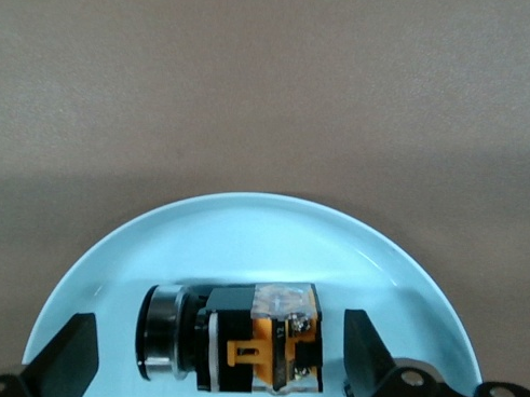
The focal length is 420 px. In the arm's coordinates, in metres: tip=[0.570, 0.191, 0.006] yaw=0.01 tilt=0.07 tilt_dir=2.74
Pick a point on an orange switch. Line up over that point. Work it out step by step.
Orange switch: pixel (234, 353)
Spot straight below the gripper: (223, 320)
Gap right in the picture ≈ 0.007 m
Gap up in the picture ≈ -0.003 m
Picture right, in the arm's axes = (cos(yaw), sin(yaw)) = (cos(0.01), sin(0.01)) = (1.000, 0.010)
Picture up, in the arm's axes = (-sin(yaw), cos(yaw)) = (-0.010, 1.000)
Move = gap right * picture right + gap up * picture up = 0.007 * (1.000, 0.010) + (-0.003) * (-0.010, 1.000) = (0.007, -0.003) m
Target = tip + move = (0.570, 0.191) + (0.007, -0.003) = (0.577, 0.188) m
Length of the move = sqrt(0.007^2 + (-0.003)^2) = 0.008 m
Already lined up (within 0.02 m)? 0.008 < 0.02, so yes
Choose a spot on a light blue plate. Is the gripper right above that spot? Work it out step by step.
Light blue plate: pixel (258, 232)
Spot straight below the gripper: (223, 320)
Gap right in the picture ≈ 0.014 m
Gap up in the picture ≈ 0.032 m
Picture right, in the arm's axes = (cos(yaw), sin(yaw)) = (cos(0.01), sin(0.01)) = (1.000, 0.010)
Picture up, in the arm's axes = (-sin(yaw), cos(yaw)) = (-0.010, 1.000)
Move = gap right * picture right + gap up * picture up = 0.014 * (1.000, 0.010) + 0.032 * (-0.010, 1.000) = (0.014, 0.032) m
Target = tip + move = (0.570, 0.191) + (0.014, 0.032) = (0.584, 0.223) m
Length of the move = sqrt(0.014^2 + 0.032^2) = 0.035 m
Lined up (within 0.02 m)? 0.035 >= 0.02, so no
